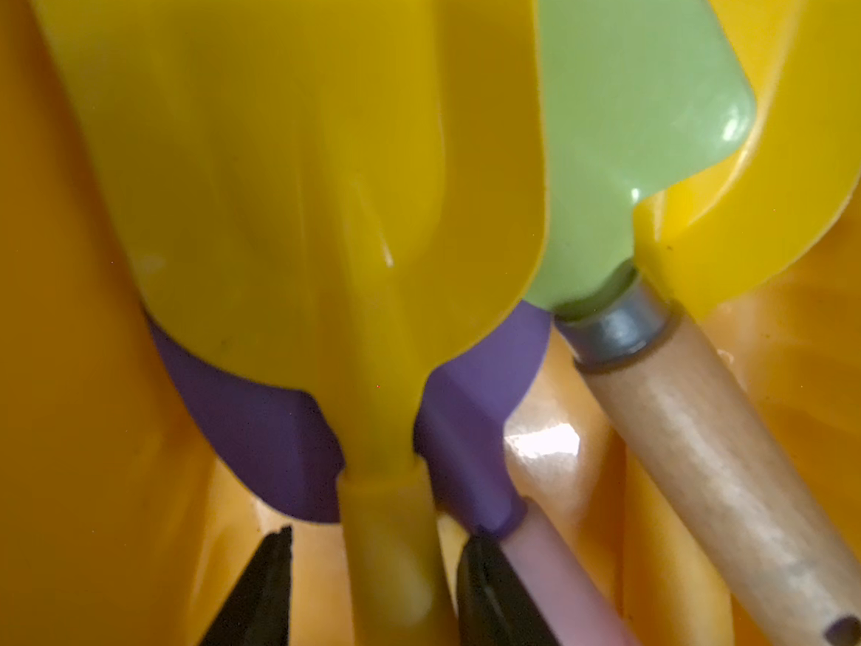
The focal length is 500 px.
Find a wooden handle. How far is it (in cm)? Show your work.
Pixel: (674, 401)
Edge pixels: (705, 549), (804, 483)
Apparent size = √((804 − 705)² + (549 − 483)²) = 119 px
Physical size ≈ 2.0 cm
Depth = focal length × physical size / apparent size = 500 × 2.0 / 119 = 8.4 cm
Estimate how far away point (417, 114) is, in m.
0.069
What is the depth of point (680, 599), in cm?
10.2
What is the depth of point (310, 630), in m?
0.128
